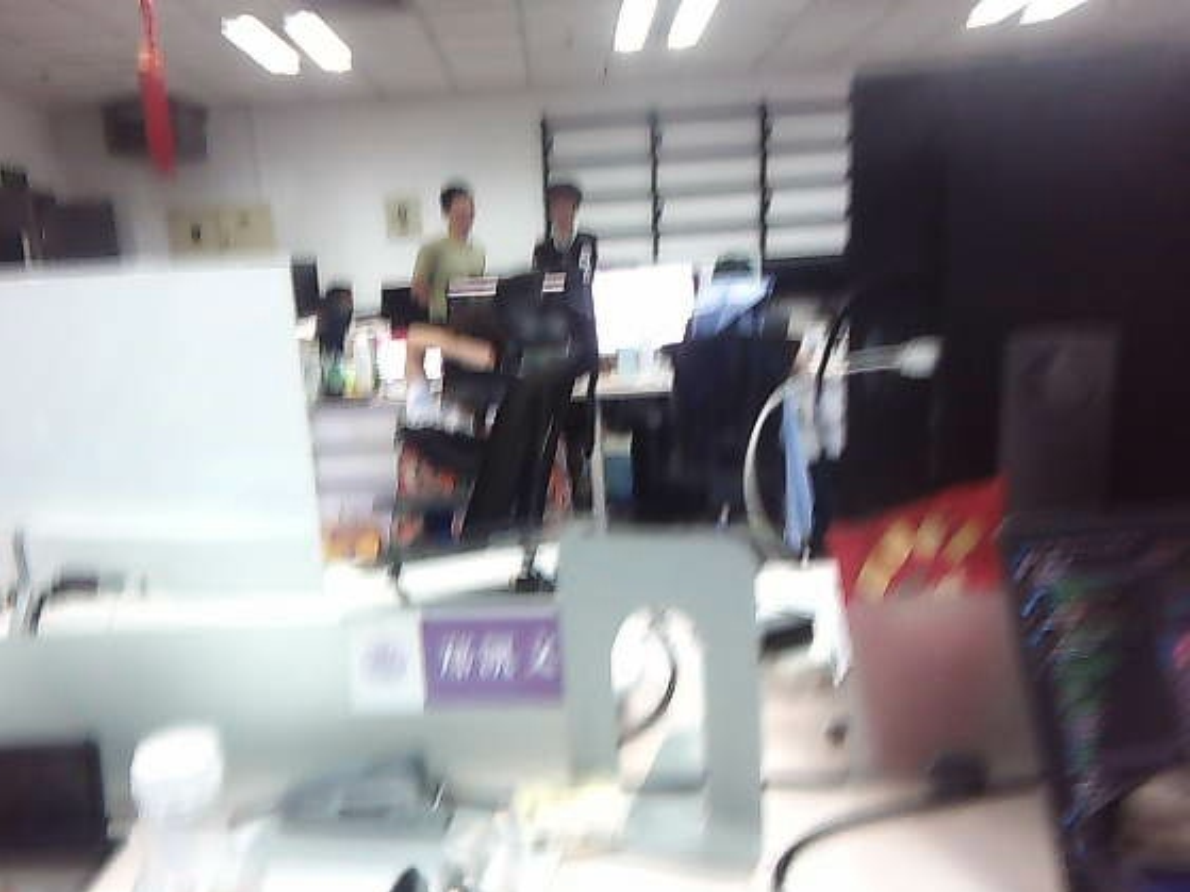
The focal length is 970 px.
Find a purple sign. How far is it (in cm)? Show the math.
Pixel: (482, 658)
Opposite edges: (425, 662), (561, 655)
Size in the image = sqrt((561 - 425)^2 + (662 - 655)^2) = 136 px
True size ≈ 10.9 cm
Distance = focal length * true size / size in the image = 970 * 10.9 / 136 = 77.7 cm
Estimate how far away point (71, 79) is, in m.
5.79
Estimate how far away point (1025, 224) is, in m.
0.81
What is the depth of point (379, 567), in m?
1.14
